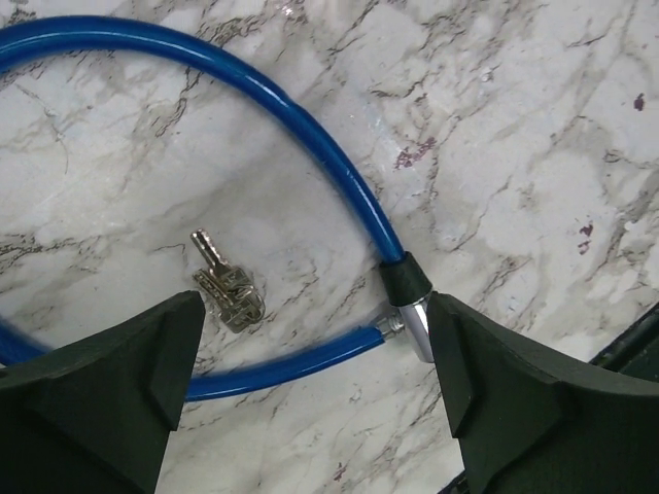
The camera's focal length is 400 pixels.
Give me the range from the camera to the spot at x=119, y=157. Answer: ~17.7 cm.
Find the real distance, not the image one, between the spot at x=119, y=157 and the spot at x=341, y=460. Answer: ~21.8 cm.
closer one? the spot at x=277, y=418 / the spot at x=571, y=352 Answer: The spot at x=277, y=418.
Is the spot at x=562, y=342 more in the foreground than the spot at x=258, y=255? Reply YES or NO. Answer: NO.
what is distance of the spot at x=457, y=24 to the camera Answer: ~19.7 cm.
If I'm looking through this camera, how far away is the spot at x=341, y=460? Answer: ~25.8 cm.
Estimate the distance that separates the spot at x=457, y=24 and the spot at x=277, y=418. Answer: ~23.4 cm.
